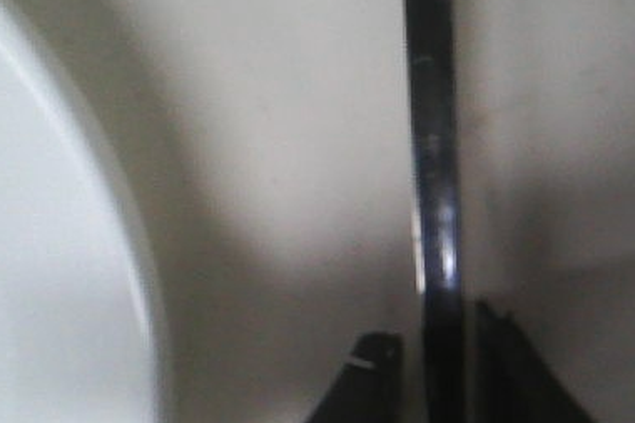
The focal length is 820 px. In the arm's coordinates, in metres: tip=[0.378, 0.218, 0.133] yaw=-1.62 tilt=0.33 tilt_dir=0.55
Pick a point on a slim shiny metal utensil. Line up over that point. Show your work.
Slim shiny metal utensil: pixel (436, 66)
Where the gripper would land: (456, 380)
Offset right in the picture ≈ -0.002 m
Offset up in the picture ≈ 0.046 m
Picture right, in the arm's axes = (cos(yaw), sin(yaw)) = (cos(-1.62), sin(-1.62)) = (-0.049, -0.999)
Picture up, in the arm's axes = (-sin(yaw), cos(yaw)) = (0.999, -0.049)
Move = offset right * picture right + offset up * picture up = -0.002 * (-0.049, -0.999) + 0.046 * (0.999, -0.049) = (0.046, 0.000) m
Goal = tip + move = (0.378, 0.218) + (0.046, 0.000) = (0.424, 0.218) m
Distance to move = sqrt(0.046^2 + 0.000^2) = 0.046 m
Lined up before the move (within 0.02 m)? 0.046 >= 0.02, so no
